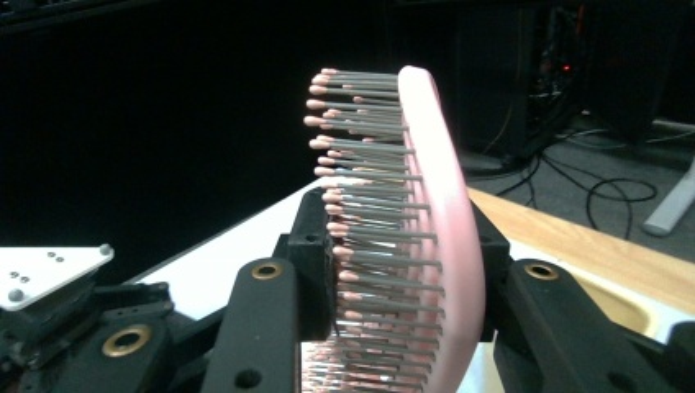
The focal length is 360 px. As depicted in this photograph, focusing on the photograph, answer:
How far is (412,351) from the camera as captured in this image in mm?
81

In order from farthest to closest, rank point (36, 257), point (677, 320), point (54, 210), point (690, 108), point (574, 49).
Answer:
point (574, 49) > point (690, 108) > point (54, 210) > point (677, 320) > point (36, 257)

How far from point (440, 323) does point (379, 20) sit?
148.3 centimetres

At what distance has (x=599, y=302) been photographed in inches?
13.61

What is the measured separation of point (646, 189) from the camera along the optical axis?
1.378 m

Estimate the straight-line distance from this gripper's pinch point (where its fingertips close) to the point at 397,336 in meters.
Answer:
0.041

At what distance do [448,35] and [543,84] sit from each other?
0.683m

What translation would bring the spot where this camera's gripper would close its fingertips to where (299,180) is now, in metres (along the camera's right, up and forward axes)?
(-0.207, 0.069, 1.370)

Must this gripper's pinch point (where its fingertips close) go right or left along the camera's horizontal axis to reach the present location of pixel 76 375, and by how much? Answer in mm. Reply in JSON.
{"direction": "left", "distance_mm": 47}

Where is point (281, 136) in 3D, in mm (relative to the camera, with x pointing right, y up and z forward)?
(-249, 225, 1353)

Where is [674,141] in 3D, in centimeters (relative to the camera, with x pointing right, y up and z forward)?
(146.6, 24.3, 158.4)

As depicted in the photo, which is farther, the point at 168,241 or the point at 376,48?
the point at 376,48

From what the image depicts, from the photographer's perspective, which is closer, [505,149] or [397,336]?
[397,336]

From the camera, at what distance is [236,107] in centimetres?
120.0

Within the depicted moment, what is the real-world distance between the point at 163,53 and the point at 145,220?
510 millimetres

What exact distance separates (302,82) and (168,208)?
649 millimetres

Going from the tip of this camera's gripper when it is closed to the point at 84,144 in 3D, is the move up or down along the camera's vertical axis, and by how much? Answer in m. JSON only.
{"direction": "up", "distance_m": 0.143}

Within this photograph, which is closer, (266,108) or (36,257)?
(36,257)

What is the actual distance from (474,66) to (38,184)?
142.4 centimetres

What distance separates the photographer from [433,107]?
0.081 metres

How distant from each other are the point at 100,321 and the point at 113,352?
0.850 feet

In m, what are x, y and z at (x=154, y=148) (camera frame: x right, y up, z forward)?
(-0.578, 0.144, 1.069)

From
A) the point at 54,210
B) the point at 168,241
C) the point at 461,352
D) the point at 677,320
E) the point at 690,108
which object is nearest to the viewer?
the point at 461,352

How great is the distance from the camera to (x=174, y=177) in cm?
114.1

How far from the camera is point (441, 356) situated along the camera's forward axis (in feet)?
0.244

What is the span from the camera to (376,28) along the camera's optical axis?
1407 mm

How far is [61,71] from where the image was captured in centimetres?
86.6
